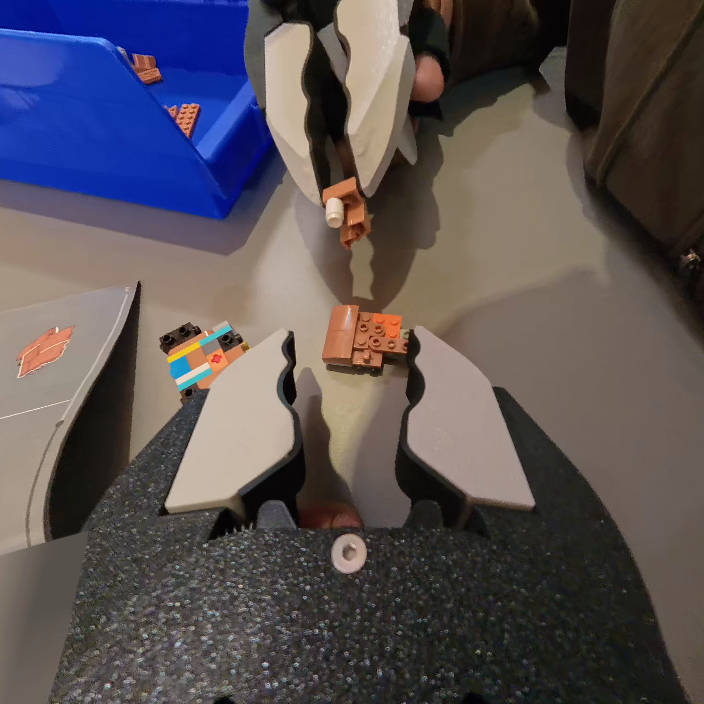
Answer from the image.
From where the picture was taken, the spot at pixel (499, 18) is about 22.3 cm away.
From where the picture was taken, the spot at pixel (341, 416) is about 15.6 cm away.
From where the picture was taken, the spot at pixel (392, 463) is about 14.5 cm away.
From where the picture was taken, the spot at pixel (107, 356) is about 15.6 cm away.
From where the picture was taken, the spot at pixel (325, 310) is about 18.4 cm away.
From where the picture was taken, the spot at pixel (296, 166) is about 13.2 cm away.
